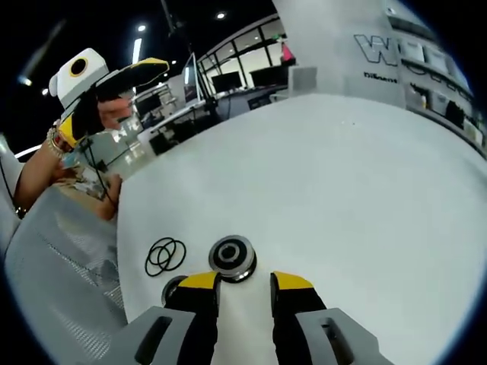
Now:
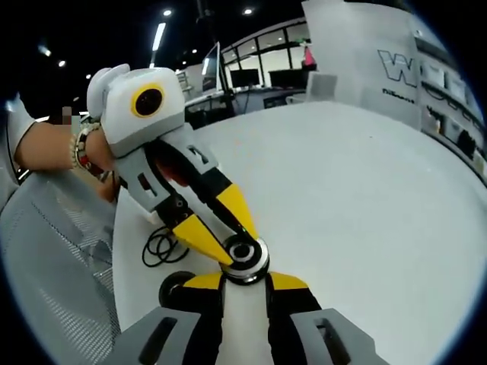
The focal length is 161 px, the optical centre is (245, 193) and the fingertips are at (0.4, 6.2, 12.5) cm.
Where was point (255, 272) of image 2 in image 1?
[244, 269]
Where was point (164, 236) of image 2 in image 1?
[163, 247]
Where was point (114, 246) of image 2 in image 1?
[119, 262]
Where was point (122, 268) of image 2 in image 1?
[128, 281]
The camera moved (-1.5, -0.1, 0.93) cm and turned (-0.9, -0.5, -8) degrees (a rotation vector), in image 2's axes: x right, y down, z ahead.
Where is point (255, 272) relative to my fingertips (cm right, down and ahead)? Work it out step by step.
In image 1: (244, 269)
Lens distortion: small
With the camera's turn undone = (244, 269) rotated by (0.9, 0.5, 8) degrees = (235, 265)
Disparity in x = 235 - 255 = -20 px
Pixels from centre = 235 - 245 = -10 px
Depth = (focal length * move right - pixels from centre * move ahead) / disparity = (161 * (-1.5) - (-10) * 0.93) / (-20) = (-241.5 - (-9.3)) / (-20) = -232.2 / (-20) = 11.6 cm
Right of the camera ~ 0.8 cm
Down from the camera ~ 6.2 cm
From the fingertips = (right, down, depth) - fingertips = (0.8, 6.2, 11.6) - (0.4, 6.2, 12.5) = (0.4, 0.0, -0.9) cm
Between the fingers? yes
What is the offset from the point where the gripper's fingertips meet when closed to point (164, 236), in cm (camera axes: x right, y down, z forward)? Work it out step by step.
In image 1: (163, 247)
Lens distortion: too large to triangulate
Depth by eye ~ 16.7 cm
Right of the camera ~ -9.5 cm
Down from the camera ~ 5.1 cm
From the fingertips = (right, down, depth) - fingertips = (-9.5, 5.1, 16.7) - (0.4, 6.2, 12.5) = (-9.9, -1.1, 4.2) cm
Between the fingers? no
